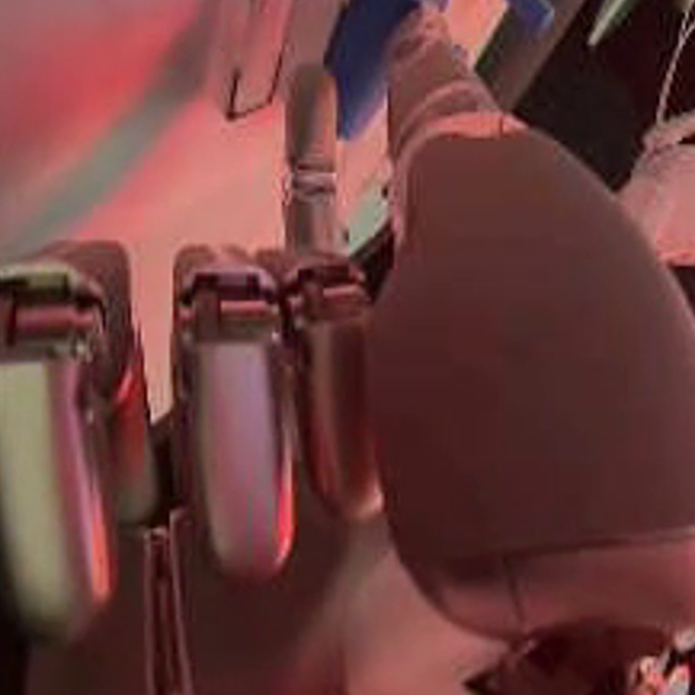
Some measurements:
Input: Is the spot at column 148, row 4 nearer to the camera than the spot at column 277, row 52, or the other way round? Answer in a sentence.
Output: The spot at column 148, row 4 is closest.
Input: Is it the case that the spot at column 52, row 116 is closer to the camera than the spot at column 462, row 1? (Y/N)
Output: Y
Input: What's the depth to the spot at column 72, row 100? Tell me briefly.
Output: Depth: 9.1 centimeters.
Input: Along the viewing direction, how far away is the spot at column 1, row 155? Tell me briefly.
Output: 8.5 centimeters, roughly.
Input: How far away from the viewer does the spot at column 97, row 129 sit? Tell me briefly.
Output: Depth: 10.4 centimeters.
